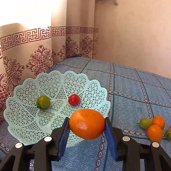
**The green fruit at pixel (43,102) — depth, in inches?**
The camera is 8.3 in from the green fruit at pixel (43,102).

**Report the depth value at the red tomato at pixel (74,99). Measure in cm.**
Roughly 23.7 cm.

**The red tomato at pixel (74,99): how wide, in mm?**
My estimate is 29 mm.

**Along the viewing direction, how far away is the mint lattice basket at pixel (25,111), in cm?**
Looks like 20.0 cm.

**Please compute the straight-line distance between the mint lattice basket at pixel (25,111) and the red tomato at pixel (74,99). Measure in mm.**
Around 121 mm.

